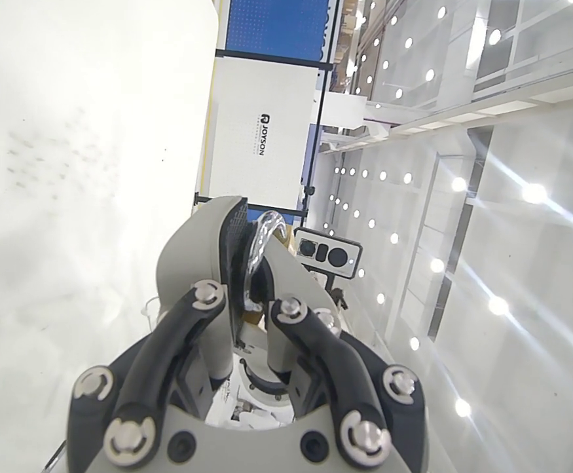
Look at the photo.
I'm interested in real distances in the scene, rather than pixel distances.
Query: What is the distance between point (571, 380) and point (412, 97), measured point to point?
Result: As the crow flies, point (571, 380) to point (412, 97) is 15 ft.
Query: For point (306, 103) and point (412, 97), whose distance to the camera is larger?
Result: Of the two, point (306, 103) and point (412, 97), the farther is point (412, 97).
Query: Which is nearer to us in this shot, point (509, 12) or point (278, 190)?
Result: Between point (509, 12) and point (278, 190), the one closer to the camera is point (278, 190).
